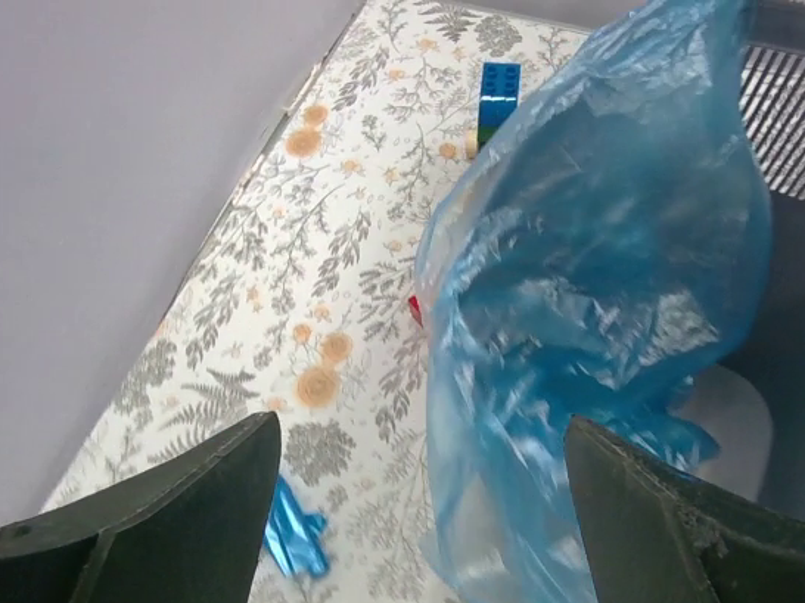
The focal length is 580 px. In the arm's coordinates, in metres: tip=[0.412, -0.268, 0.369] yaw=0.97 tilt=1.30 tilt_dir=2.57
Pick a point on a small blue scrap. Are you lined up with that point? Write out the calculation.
Small blue scrap: pixel (294, 531)
Spot straight below the gripper: (439, 473)
Error right in the image ≈ -0.141 m
Error up in the image ≈ 0.017 m, ignoring height (the point only appears below the landing spot because of the viewpoint)
Image right, in the arm's axes = (cos(yaw), sin(yaw)) = (cos(0.97), sin(0.97)) = (0.565, 0.825)
Image up, in the arm's axes = (-sin(yaw), cos(yaw)) = (-0.825, 0.565)
Move = error right * image right + error up * image up = -0.141 * (0.565, 0.825) + 0.017 * (-0.825, 0.565) = (-0.094, -0.107) m
Goal = tip + move = (0.412, -0.268) + (-0.094, -0.107) = (0.318, -0.375) m
Length of the move = sqrt((-0.094)^2 + (-0.107)^2) = 0.142 m
Lined up (within 0.02 m)? 0.142 >= 0.02, so no
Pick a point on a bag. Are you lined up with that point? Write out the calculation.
Bag: pixel (591, 261)
Spot straight below the gripper: (439, 473)
Error right in the image ≈ 0.059 m
Error up in the image ≈ 0.080 m
Image right, in the arm's axes = (cos(yaw), sin(yaw)) = (cos(0.97), sin(0.97)) = (0.565, 0.825)
Image up, in the arm's axes = (-sin(yaw), cos(yaw)) = (-0.825, 0.565)
Move = error right * image right + error up * image up = 0.059 * (0.565, 0.825) + 0.080 * (-0.825, 0.565) = (-0.033, 0.094) m
Goal = tip + move = (0.412, -0.268) + (-0.033, 0.094) = (0.379, -0.174) m
Length of the move = sqrt((-0.033)^2 + 0.094^2) = 0.100 m
Lined up (within 0.02 m)? 0.100 >= 0.02, so no
